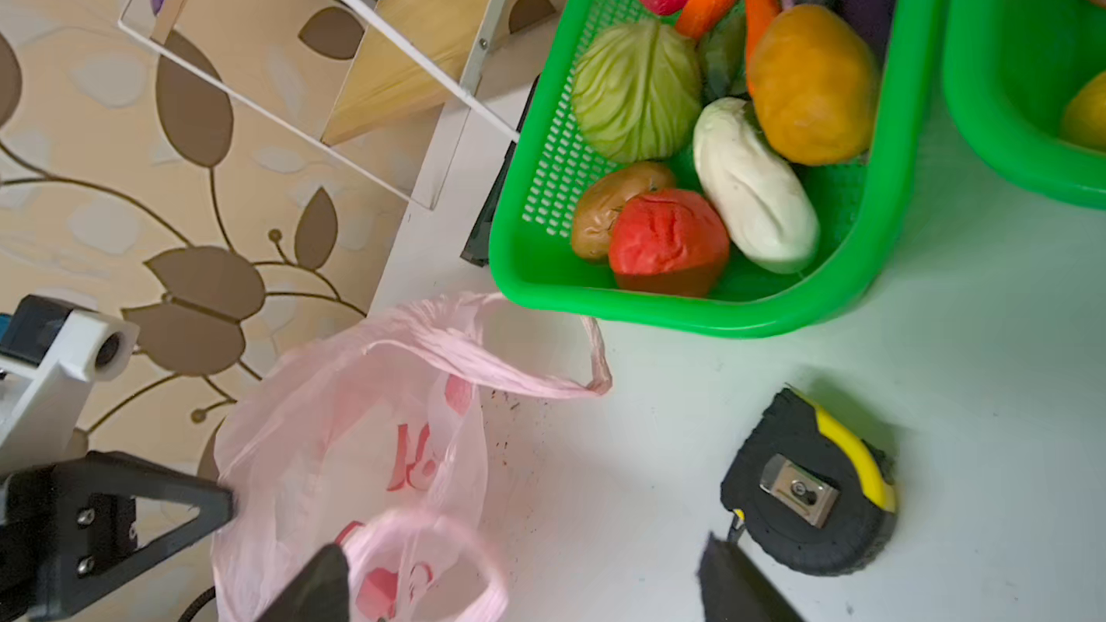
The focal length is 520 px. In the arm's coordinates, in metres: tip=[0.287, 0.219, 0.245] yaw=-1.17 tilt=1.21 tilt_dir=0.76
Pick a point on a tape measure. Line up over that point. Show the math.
Tape measure: pixel (806, 486)
Going straight down, the gripper lands at: (875, 618)
Offset right in the picture ≈ -0.005 m
Offset up in the picture ≈ 0.050 m
Picture right, in the arm's axes = (cos(yaw), sin(yaw)) = (cos(-1.17), sin(-1.17)) = (0.390, -0.921)
Picture up, in the arm's axes = (-sin(yaw), cos(yaw)) = (0.921, 0.390)
Move = offset right · picture right + offset up · picture up = -0.005 · (0.390, -0.921) + 0.050 · (0.921, 0.390) = (0.044, 0.024) m
Goal = tip + move = (0.287, 0.219) + (0.044, 0.024) = (0.331, 0.243) m
Distance to move = √(0.044² + 0.024²) = 0.050 m
Lined up before moving (within 0.02 m)? 0.050 ≥ 0.02, so no
